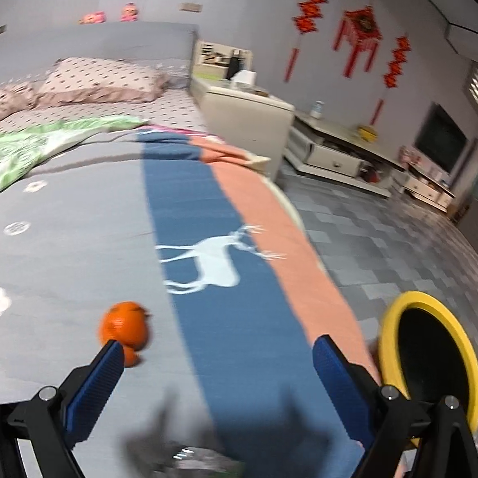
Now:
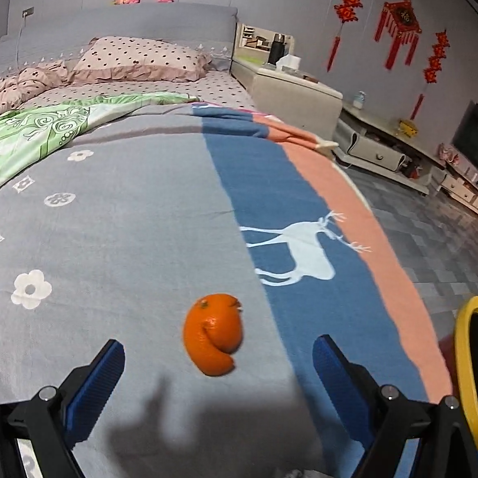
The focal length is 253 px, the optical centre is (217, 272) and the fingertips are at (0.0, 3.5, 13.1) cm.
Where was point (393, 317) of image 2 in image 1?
[299, 317]
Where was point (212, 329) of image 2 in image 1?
[118, 328]
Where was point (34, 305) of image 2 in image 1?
out of view
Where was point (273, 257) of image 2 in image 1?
[182, 269]
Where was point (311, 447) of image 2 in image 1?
[207, 429]
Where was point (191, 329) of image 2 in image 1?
[104, 328]
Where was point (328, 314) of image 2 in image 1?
[227, 315]
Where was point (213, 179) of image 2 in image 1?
[142, 203]
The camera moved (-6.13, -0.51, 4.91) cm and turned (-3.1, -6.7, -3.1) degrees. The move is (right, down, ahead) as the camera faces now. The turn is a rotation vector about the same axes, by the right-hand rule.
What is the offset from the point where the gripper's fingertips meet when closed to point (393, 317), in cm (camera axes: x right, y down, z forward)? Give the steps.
In image 1: (299, 317)
Lens distortion: too large to triangulate
Depth by eye ≈ 21.7 cm
Right of the camera ≈ 18.5 cm
Down from the camera ≈ 4.8 cm
Offset = (right, down, depth) - fingertips = (18.5, 4.8, 21.7) - (0.0, 3.5, 13.1) = (18.5, 1.3, 8.6) cm
Would the fingertips close on that exact spot? no
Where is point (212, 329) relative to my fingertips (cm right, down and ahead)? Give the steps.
In image 1: (118, 328)
Lens distortion: too large to triangulate
Depth by eye ≈ 16.7 cm
Right of the camera = (x - centre x) * depth / focal length = (212 - 217) * 16.7 / 253 = -0.3 cm
Down from the camera = (y - centre y) * depth / focal length = (329 - 272) * 16.7 / 253 = 3.8 cm
Offset = (right, down, depth) - fingertips = (-0.3, 3.8, 16.7) - (0.0, 3.5, 13.1) = (-0.3, 0.3, 3.6) cm
Would the fingertips close on that exact spot? no
